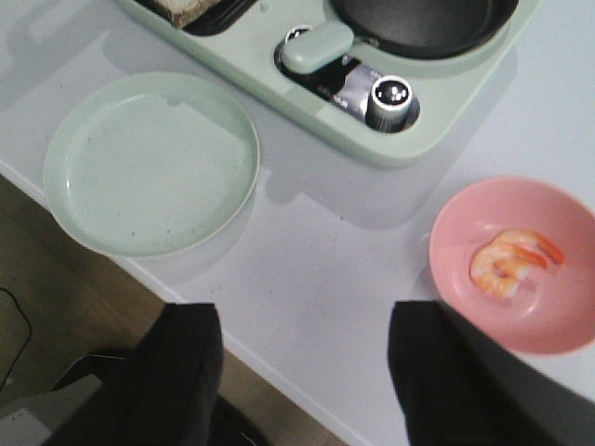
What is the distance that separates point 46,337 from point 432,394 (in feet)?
4.21

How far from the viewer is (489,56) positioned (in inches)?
15.40

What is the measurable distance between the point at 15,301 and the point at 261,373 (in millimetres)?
1083

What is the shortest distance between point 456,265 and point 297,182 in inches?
6.03

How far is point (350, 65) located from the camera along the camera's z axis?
1.261 feet

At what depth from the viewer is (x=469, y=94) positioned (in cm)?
37.9

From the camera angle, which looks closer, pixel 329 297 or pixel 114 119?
pixel 329 297

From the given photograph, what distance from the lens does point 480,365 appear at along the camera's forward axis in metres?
0.08

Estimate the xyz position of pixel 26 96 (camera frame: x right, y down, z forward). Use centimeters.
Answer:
(-26.2, -11.4, 45.2)

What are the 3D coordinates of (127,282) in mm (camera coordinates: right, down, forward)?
(-433, 184, 1196)

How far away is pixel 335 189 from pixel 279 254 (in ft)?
0.26

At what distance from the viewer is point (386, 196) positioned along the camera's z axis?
0.41 meters

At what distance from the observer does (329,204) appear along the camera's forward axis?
0.41 metres

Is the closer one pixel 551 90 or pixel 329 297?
pixel 329 297

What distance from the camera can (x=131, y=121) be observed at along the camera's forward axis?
1.424ft

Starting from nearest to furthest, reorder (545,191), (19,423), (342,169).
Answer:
(545,191) < (342,169) < (19,423)

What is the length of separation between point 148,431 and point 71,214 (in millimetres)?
363

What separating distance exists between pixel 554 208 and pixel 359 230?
151mm

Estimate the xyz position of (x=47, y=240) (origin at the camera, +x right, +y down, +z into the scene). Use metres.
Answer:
(-0.664, 0.075, 1.242)

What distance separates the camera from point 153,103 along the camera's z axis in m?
0.44

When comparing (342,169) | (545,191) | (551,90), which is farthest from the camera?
(551,90)

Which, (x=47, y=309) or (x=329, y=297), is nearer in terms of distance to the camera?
(x=329, y=297)

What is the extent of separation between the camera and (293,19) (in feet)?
1.34
